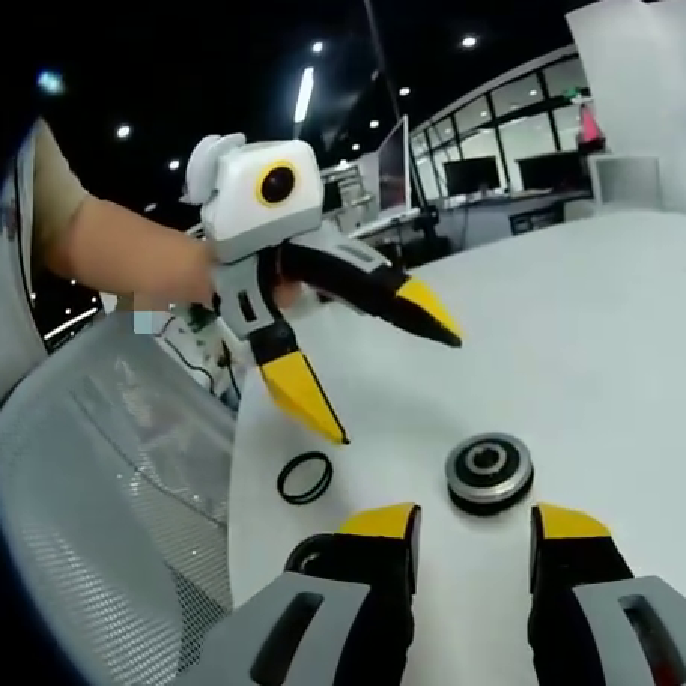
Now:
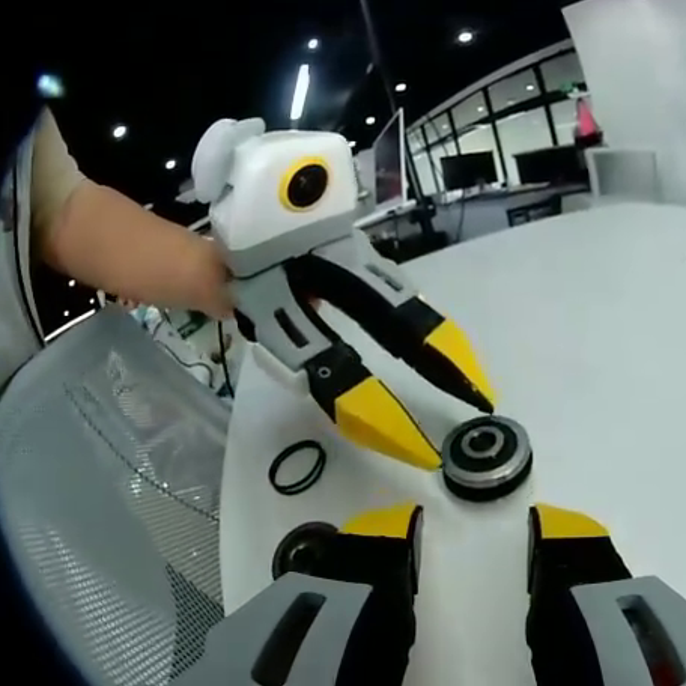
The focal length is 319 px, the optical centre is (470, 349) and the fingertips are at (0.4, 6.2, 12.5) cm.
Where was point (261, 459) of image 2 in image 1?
[267, 467]
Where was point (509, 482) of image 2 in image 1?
[511, 497]
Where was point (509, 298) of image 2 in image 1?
[512, 309]
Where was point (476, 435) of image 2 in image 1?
[480, 452]
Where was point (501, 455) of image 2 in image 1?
[504, 471]
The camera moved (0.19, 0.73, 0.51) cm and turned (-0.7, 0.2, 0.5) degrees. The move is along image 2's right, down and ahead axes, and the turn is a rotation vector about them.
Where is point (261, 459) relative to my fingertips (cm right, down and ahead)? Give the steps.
In image 1: (267, 467)
Lens distortion: too large to triangulate
Depth by eye ~ 18.4 cm
Right of the camera ~ -15.1 cm
Down from the camera ~ 7.9 cm
Offset = (right, down, depth) - fingertips = (-15.1, 7.9, 18.4) - (0.4, 6.2, 12.5) = (-15.5, 1.7, 5.9) cm
Between the fingers? no
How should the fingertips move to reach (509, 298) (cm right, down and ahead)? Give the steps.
In image 1: (512, 309)
Lens distortion: small
With the camera's turn undone = (512, 309) rotated by (0.7, -0.2, -0.5) degrees = (511, 305)
Shift in y = 305 - 298 = 7 px, too small to triangulate
Depth by eye ~ 33.6 cm
Right of the camera = (x - centre x) * depth / focal length = (509 - 470) * 33.6 / 319 = 4.1 cm
Down from the camera = (y - centre y) * depth / focal length = (298 - 349) * 33.6 / 319 = -5.4 cm
Offset = (right, down, depth) - fingertips = (4.1, -5.4, 33.6) - (0.4, 6.2, 12.5) = (3.7, -11.6, 21.1) cm
Between the fingers? no
